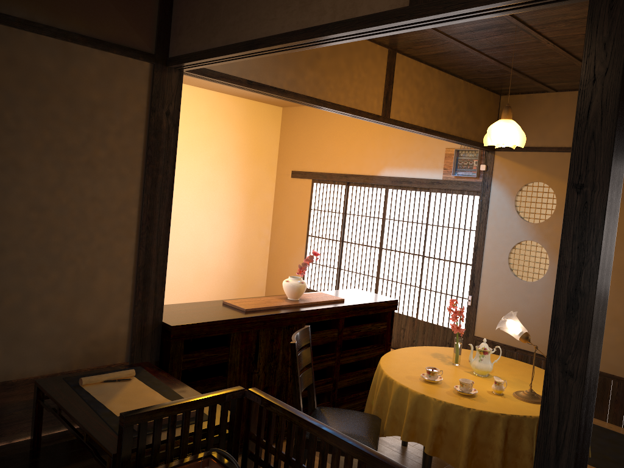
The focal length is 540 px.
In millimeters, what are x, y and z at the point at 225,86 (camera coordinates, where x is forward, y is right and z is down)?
(6982, -1122, -1700)

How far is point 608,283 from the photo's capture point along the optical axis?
147cm

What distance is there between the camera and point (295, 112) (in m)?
8.05

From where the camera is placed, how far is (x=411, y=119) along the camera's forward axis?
15.4 ft

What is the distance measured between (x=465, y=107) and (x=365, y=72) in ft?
5.02

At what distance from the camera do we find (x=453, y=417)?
307cm

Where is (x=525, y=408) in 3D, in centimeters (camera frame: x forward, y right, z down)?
(312, 123, 110)

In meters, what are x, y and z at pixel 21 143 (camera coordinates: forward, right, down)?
(2.58, -1.39, -0.36)

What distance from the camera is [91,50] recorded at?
9.05 ft

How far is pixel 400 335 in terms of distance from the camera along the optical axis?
21.7 ft

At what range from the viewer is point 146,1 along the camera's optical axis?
9.64ft

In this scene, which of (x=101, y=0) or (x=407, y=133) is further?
(x=407, y=133)

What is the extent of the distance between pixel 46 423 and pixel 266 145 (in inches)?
228

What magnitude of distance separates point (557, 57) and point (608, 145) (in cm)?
322

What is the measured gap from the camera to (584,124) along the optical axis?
1.44 meters

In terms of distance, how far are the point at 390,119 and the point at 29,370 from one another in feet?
10.3

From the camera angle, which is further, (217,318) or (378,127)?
(378,127)

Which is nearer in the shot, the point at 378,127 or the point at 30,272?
the point at 30,272

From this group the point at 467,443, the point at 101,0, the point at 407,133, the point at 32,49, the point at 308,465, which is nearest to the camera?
the point at 308,465

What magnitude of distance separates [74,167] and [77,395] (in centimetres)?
112

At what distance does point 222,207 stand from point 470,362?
4.78m

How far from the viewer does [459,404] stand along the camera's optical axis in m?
3.08

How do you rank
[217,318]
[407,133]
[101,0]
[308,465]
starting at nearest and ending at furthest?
1. [308,465]
2. [101,0]
3. [217,318]
4. [407,133]
